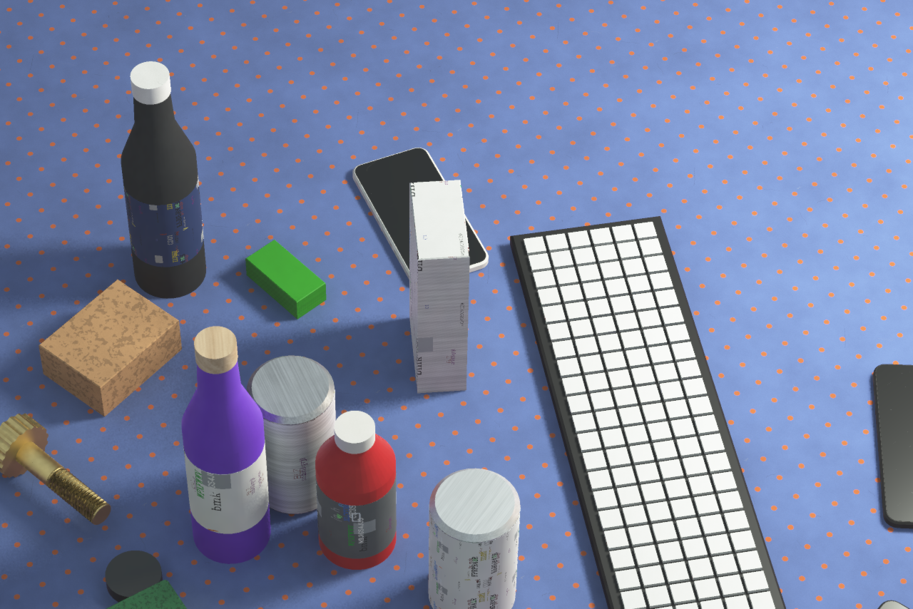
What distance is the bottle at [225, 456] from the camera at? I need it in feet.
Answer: Roughly 6.4 feet.
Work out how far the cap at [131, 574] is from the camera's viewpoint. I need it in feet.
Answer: 6.6 feet, roughly.
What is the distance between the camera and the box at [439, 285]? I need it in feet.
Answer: 6.7 feet, roughly.
